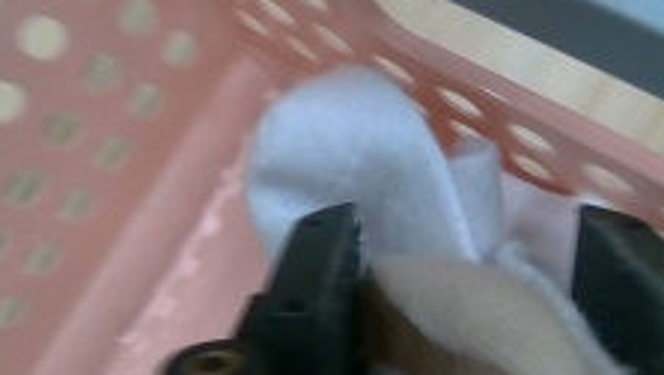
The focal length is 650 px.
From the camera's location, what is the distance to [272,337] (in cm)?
7.3

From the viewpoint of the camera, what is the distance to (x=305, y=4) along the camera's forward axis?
0.405 feet

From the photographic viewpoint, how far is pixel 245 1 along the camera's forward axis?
145 millimetres

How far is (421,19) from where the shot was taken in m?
0.167

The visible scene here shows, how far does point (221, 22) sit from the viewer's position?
0.166 m

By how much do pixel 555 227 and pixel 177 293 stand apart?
0.327 ft

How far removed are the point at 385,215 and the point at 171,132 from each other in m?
0.085

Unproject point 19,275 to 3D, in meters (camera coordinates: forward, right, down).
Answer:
(0.158, -0.071, 0.021)

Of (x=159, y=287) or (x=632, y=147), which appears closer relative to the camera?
(x=632, y=147)

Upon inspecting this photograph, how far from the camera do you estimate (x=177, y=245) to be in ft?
0.570

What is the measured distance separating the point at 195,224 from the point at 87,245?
0.026 meters

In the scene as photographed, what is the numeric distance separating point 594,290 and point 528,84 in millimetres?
76

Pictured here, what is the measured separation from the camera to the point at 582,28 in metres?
0.074

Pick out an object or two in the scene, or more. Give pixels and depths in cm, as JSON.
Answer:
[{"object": "pink perforated basket", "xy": [4, 84], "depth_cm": 13.4}]

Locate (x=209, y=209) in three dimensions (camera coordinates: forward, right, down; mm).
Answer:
(173, -31, 6)

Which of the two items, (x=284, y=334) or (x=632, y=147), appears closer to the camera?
(x=284, y=334)

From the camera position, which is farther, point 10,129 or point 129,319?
point 129,319

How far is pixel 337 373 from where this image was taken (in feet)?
0.250
